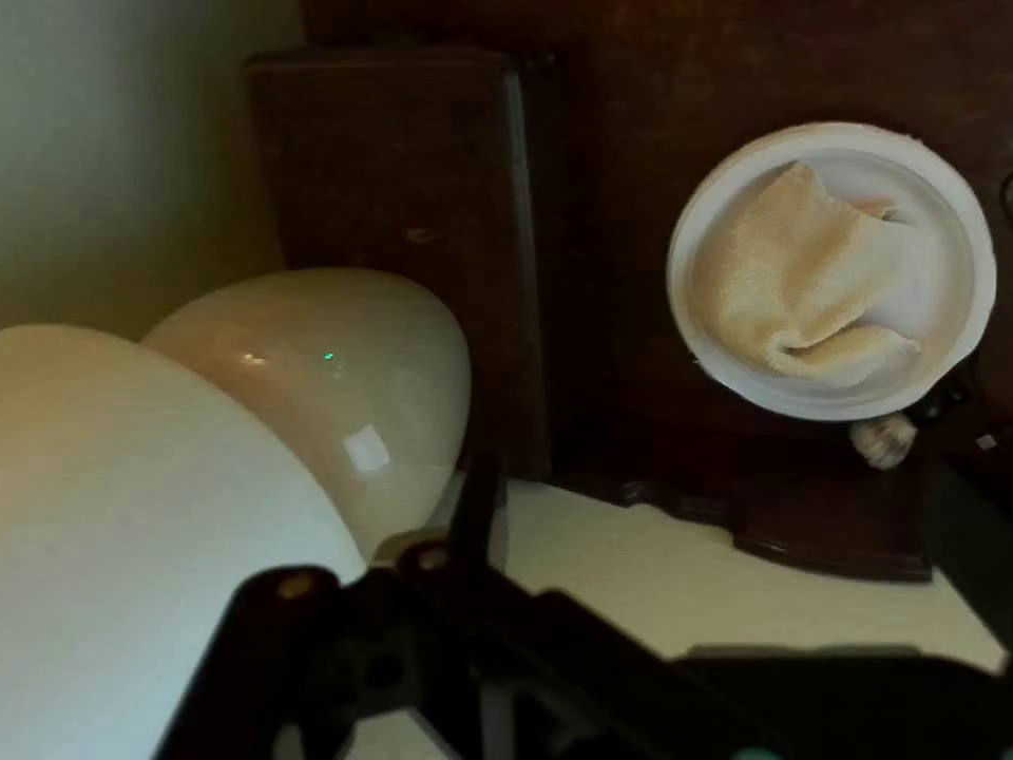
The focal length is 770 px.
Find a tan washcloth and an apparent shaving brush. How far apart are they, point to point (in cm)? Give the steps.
Tan washcloth: pixel (811, 280), depth ≈ 62.0 cm
Apparent shaving brush: pixel (883, 438), depth ≈ 68.7 cm
Offset in the image plane ≈ 15.6 cm
Depth offset = 68.7 − 62.0 = 6.7 cm
Total distance = √(offset in the image plane² + depth offset²) = √(15.6² + 6.7²) = 17.0 cm
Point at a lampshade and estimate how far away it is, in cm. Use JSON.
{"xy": [83, 549], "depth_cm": 29.1}
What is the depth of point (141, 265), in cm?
72.5
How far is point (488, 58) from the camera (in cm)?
54.7
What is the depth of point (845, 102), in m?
0.597
